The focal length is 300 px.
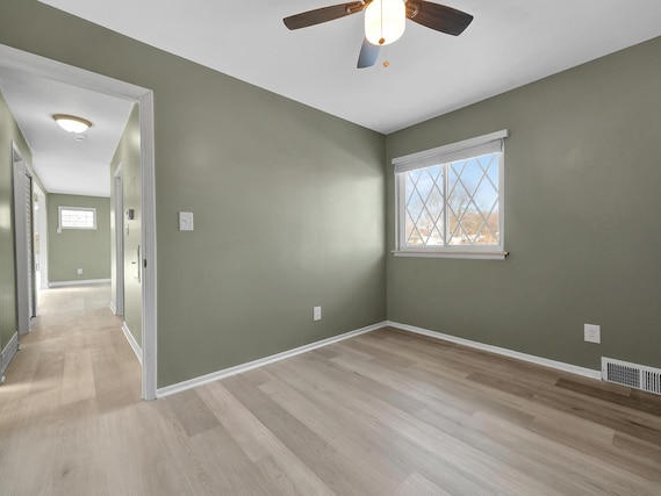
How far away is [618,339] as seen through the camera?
7.18 ft

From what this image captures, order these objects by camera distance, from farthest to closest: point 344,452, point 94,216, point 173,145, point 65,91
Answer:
point 94,216
point 65,91
point 173,145
point 344,452

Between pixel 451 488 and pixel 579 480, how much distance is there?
0.55 m

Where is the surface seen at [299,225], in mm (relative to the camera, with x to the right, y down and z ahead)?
(-298, -207, 2820)

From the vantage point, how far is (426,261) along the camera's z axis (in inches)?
129

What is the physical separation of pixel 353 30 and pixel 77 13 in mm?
1592

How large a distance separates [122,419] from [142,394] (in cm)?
28

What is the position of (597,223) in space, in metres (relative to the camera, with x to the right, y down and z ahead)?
(1.96, -0.18, 2.26)

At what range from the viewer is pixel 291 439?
5.16 ft

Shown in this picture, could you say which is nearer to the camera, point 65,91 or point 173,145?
point 173,145

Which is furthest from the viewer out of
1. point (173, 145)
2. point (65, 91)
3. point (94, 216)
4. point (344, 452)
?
point (94, 216)

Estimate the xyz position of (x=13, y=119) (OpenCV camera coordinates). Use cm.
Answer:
(-329, -134, 306)

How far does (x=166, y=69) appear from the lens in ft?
6.68

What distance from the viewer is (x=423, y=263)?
3319 millimetres

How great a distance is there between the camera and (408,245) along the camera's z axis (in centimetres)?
356

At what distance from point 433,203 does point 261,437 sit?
270 centimetres

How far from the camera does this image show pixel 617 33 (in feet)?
6.44

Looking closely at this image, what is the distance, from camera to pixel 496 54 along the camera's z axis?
2138 mm

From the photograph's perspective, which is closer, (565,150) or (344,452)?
(344,452)

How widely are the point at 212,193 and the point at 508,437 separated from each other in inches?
93.8

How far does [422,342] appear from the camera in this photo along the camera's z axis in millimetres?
3078

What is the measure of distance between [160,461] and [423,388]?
1617 millimetres
